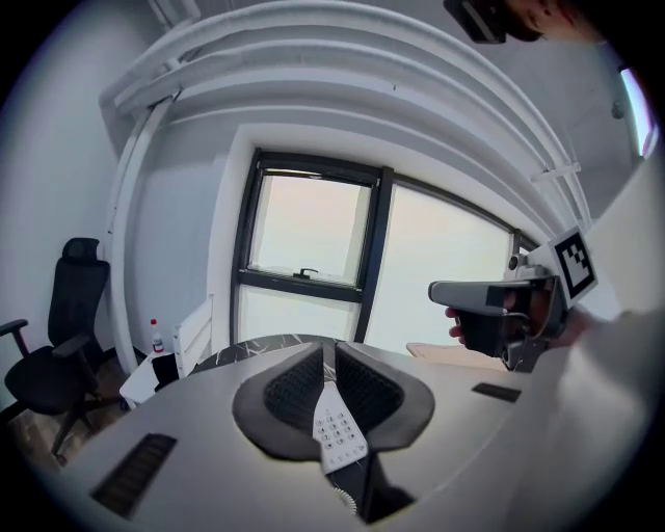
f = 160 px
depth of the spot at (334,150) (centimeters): 87
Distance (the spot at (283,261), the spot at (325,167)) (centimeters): 71
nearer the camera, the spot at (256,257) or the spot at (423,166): spot at (423,166)
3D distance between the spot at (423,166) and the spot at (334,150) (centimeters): 58
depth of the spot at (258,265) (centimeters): 108
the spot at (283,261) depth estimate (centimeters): 108
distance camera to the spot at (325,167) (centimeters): 95
